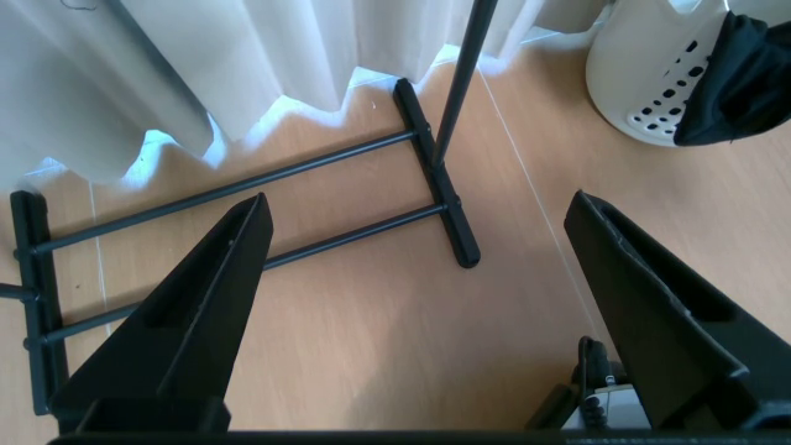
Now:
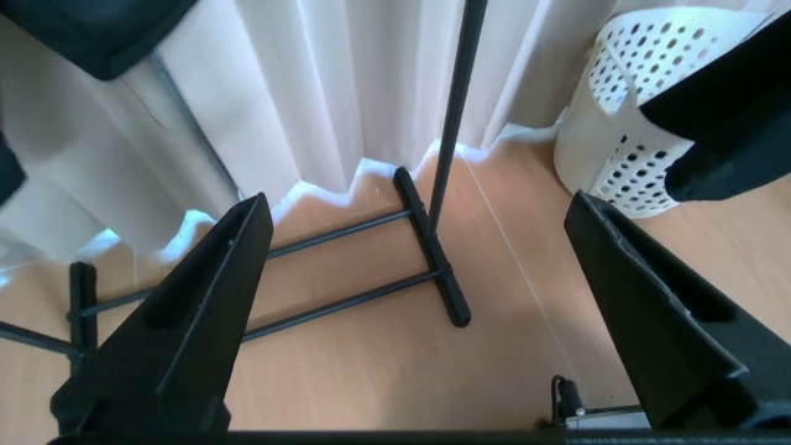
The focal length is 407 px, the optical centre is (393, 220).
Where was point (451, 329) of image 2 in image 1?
[457, 270]
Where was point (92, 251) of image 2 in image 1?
[36, 178]
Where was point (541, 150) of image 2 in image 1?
[571, 60]
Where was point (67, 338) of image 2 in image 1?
[17, 280]
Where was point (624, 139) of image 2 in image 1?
[693, 46]
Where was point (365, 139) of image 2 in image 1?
[359, 43]
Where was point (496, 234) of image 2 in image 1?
[512, 162]
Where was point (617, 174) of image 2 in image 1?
[669, 94]
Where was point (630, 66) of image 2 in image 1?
out of view
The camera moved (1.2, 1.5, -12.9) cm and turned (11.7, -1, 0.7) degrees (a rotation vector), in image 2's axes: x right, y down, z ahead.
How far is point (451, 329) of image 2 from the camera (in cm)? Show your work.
Same point in image 1: (457, 270)
Lens distortion: small
Without the rotation = (457, 270) rotated by (-11.7, 1, -0.7) degrees = (469, 357)
Shift in y = 357 - 329 = 28 px
Pixels from centre = 357 - 220 = 137 px
Depth = (focal length * move down - pixels from centre * move ahead) / shift = (407 * 1.5 - 137 * (-12.9)) / 28 = (610.5 - (-1767.3)) / 28 = 2377.8 / 28 = 84.9 cm
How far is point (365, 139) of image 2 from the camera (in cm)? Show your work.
Same point in image 1: (359, 43)
Lens distortion: small
Without the rotation = (359, 43) rotated by (-11.7, 1, -0.7) degrees = (367, 135)
Shift in y = 135 - 139 = -4 px, too small to triangulate
Depth by eye ~ 95.0 cm
